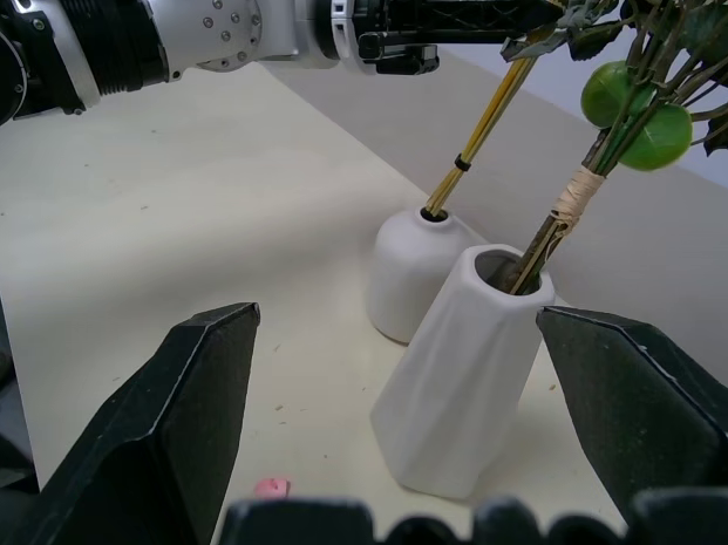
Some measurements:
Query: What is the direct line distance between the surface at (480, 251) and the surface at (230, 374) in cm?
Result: 14.4
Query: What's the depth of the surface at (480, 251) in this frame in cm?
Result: 20.3
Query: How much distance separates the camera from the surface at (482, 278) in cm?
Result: 20.8
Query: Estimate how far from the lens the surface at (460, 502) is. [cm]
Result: 24.7
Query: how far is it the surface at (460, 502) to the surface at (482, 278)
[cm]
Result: 12.7
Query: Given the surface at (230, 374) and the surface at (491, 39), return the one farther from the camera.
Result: surface at (491, 39)
